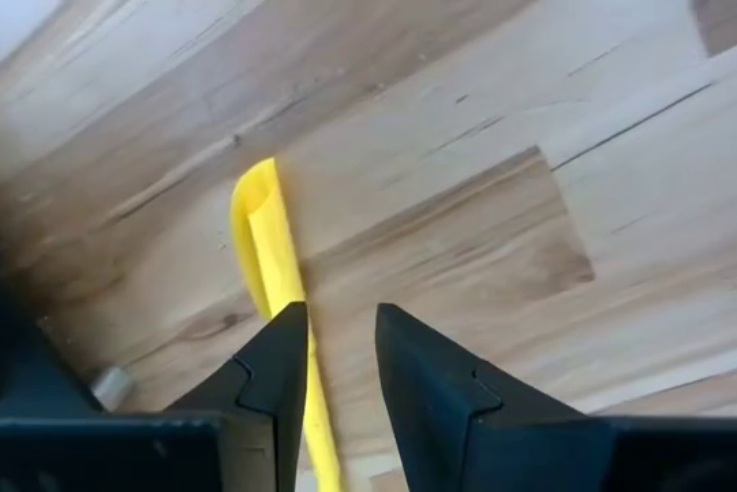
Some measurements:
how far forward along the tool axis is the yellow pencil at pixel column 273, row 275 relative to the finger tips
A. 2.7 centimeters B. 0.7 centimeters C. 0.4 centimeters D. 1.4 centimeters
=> A.
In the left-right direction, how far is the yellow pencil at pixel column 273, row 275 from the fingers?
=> 2.0 centimeters left.
